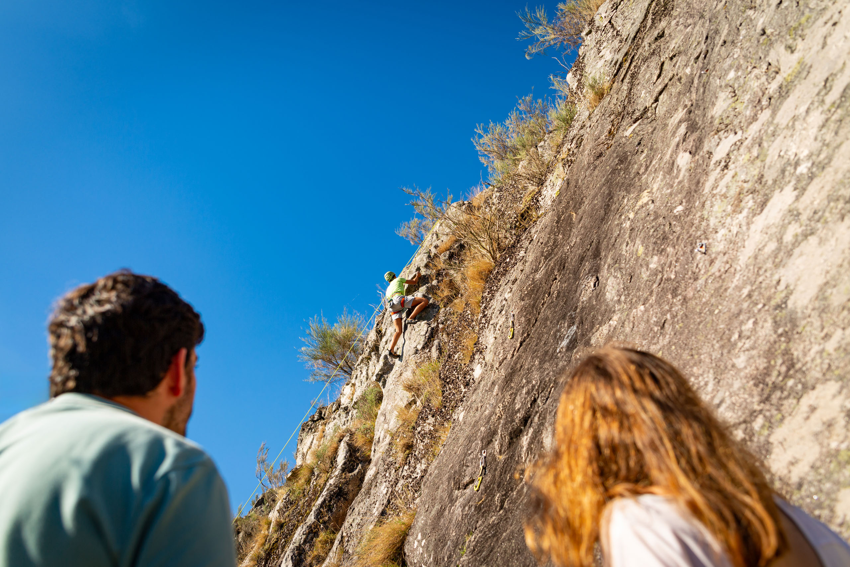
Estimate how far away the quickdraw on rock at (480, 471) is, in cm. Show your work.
Opposite edges: (485, 450), (476, 491)
True span ≈ 36.7 cm
Span in the image = √((485 - 476)² + (491 - 450)²) = 42 px
Focal length ≈ 490 px
Depth = focal length · true span / span in the image = 490 · 36.7 / 42 = 428.2 cm
